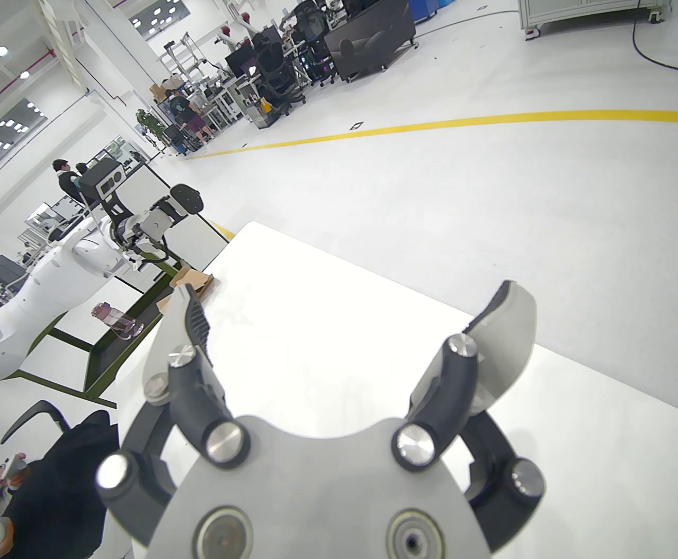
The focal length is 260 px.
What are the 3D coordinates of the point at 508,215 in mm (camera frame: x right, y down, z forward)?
(786, -225, 1094)

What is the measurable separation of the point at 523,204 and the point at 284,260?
1.116m

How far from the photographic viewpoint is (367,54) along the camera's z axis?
2.542 m

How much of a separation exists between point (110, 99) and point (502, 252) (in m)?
5.926

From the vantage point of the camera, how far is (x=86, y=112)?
3.764 metres

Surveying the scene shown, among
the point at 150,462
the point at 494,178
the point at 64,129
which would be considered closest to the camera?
the point at 150,462

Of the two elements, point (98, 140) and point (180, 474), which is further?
point (98, 140)

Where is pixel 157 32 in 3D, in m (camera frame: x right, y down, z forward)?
(-3.070, -4.077, 4.019)

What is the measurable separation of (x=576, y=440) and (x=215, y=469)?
0.311 metres

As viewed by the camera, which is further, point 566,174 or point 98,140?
point 98,140

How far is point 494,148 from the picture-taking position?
1.383 meters

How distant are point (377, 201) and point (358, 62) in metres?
2.064

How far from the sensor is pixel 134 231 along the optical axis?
0.417m

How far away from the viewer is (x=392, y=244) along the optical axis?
129.8 cm

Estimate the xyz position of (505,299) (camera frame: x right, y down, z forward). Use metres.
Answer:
(0.059, 0.012, 0.083)

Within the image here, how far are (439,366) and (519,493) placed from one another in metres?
0.035

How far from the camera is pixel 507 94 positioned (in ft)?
5.352

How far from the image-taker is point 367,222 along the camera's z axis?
1.483m

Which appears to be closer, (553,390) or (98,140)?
(553,390)

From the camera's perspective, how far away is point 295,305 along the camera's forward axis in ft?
1.598

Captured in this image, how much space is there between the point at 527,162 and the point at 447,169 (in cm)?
39.7

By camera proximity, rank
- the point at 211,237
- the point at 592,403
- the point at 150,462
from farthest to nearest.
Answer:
the point at 211,237
the point at 592,403
the point at 150,462

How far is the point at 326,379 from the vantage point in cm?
36.7
